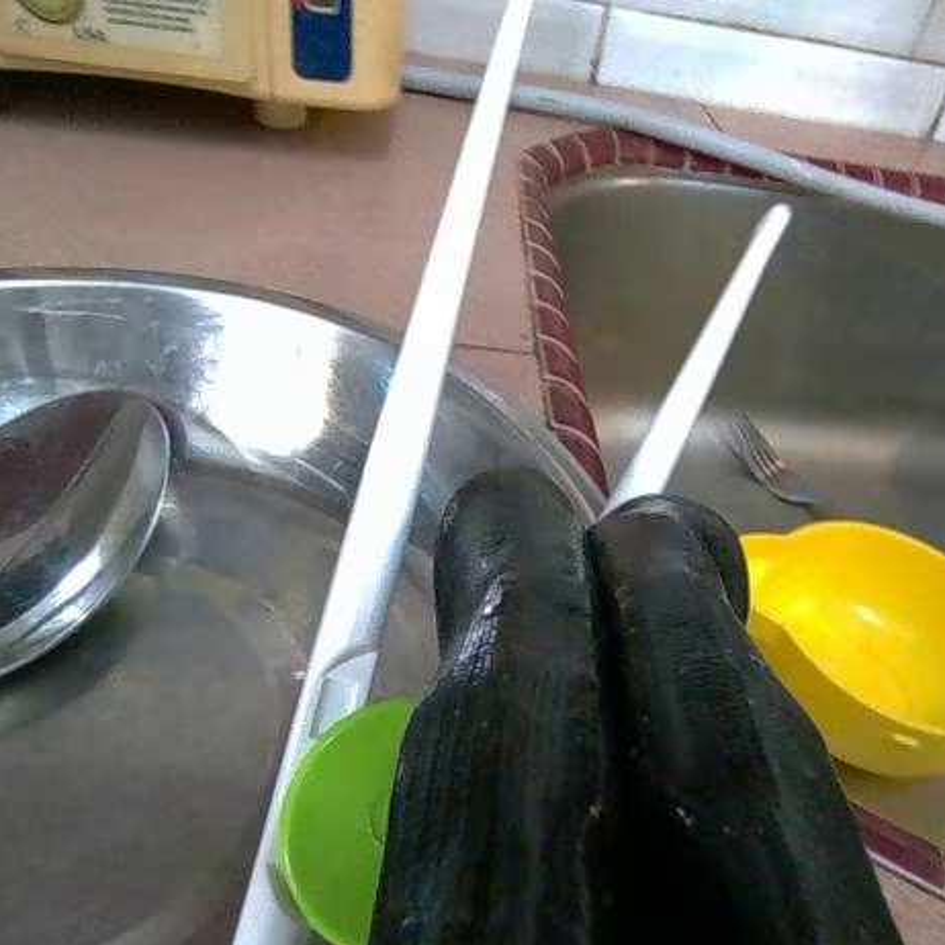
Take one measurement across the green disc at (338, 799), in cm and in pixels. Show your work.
Actual span ≈ 2.1 cm
Edge pixels: (312, 931), (357, 710)
Span in pixels = √((357 − 312)² + (931 − 710)²) = 226 px
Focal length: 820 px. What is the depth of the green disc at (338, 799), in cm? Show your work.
Distance = focal length × actual span / span in pixels = 820 × 2.1 / 226 = 7.6 cm
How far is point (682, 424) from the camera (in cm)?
13.8
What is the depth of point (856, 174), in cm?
38.3
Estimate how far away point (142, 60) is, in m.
0.24
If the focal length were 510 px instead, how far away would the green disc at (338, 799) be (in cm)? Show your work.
Distance = focal length × actual span / span in pixels = 510 × 2.1 / 226 = 4.7 cm
